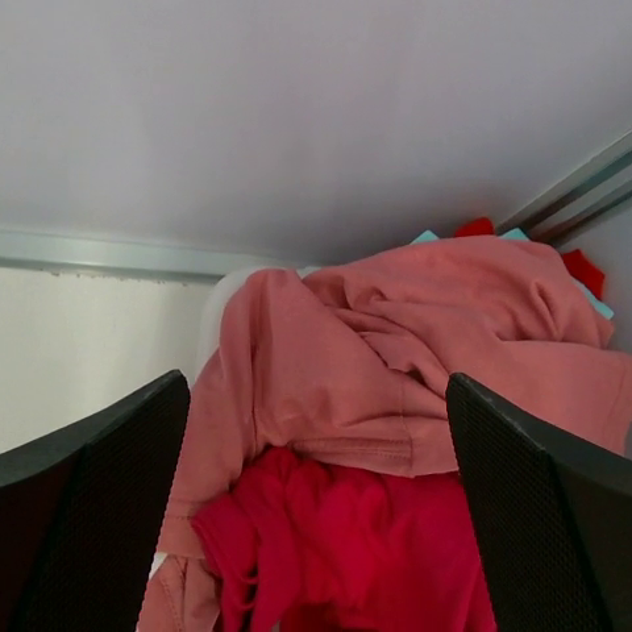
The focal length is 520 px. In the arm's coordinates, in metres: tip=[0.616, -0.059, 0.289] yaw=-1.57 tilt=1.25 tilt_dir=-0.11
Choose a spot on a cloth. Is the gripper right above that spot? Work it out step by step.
Cloth: at (371, 549)
Spot straight below the gripper: (238, 436)
Gap right in the image ~ 0.076 m
Gap up in the image ~ -0.056 m
Image right, in the arm's axes = (cos(yaw), sin(yaw)) = (cos(-1.57), sin(-1.57)) = (0.001, -1.000)
Image up, in the arm's axes = (-sin(yaw), cos(yaw)) = (1.000, 0.001)
Move = gap right * image right + gap up * image up = 0.076 * (0.001, -1.000) + (-0.056) * (1.000, 0.001) = (-0.056, -0.076) m
New position = tip + move = (0.616, -0.059) + (-0.056, -0.076) = (0.560, -0.135) m
Distance to move = sqrt((-0.056)**2 + (-0.076)**2) = 0.094 m
Lined up (within 0.02 m)? 0.094 >= 0.02, so no
